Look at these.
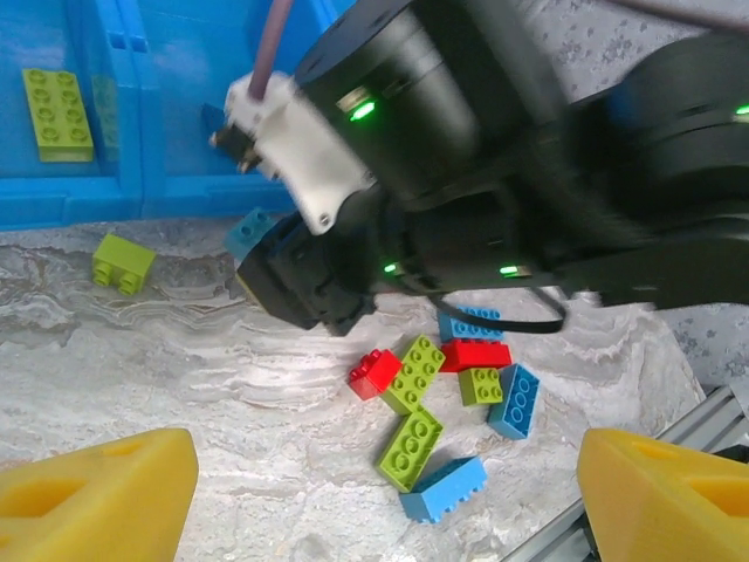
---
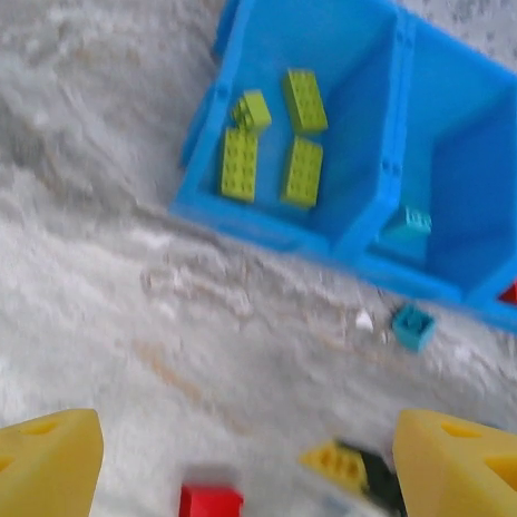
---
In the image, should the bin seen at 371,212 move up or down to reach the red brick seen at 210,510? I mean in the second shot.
down
